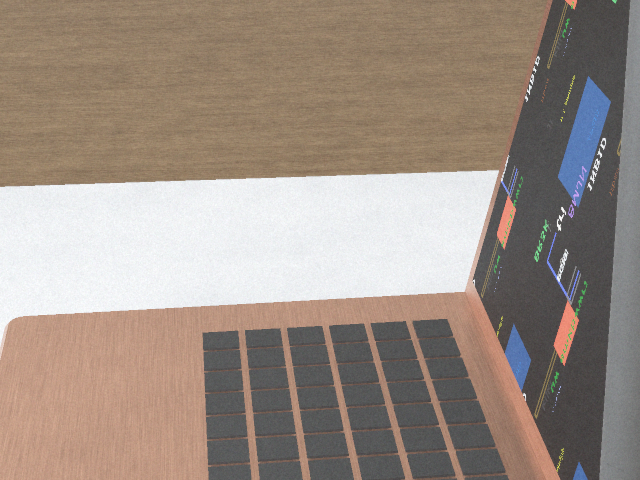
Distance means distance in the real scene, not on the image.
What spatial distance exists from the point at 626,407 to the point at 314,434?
0.312 m

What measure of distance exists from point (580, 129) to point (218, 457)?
189 millimetres

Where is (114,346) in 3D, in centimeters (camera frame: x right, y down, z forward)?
(-9.1, 4.7, 66.2)

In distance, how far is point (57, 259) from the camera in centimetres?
78.3

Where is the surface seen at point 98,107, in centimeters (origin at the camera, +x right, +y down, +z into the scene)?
(-45.9, -27.4, 309.6)

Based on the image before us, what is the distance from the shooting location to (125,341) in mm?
667

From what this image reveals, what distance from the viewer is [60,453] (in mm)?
580

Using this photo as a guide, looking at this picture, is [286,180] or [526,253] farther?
[286,180]

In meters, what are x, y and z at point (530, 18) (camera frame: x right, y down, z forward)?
(0.519, -0.546, 3.688)

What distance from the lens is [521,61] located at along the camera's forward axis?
3.348 meters

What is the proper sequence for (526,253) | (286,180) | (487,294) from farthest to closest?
(286,180) → (487,294) → (526,253)

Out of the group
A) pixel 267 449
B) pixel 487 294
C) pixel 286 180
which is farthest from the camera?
pixel 286 180

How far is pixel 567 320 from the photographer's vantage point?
1.841 feet

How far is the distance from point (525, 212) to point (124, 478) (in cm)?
20.4

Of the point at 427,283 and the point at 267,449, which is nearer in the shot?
the point at 267,449

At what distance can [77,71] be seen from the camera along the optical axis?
10.952ft

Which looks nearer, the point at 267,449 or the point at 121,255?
the point at 267,449

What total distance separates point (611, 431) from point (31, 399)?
0.374 meters

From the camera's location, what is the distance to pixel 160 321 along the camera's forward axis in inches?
26.96

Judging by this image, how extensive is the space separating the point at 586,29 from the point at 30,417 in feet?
0.895

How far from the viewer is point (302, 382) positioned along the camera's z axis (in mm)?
627

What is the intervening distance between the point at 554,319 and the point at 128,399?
178 millimetres

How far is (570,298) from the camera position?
22.13 inches
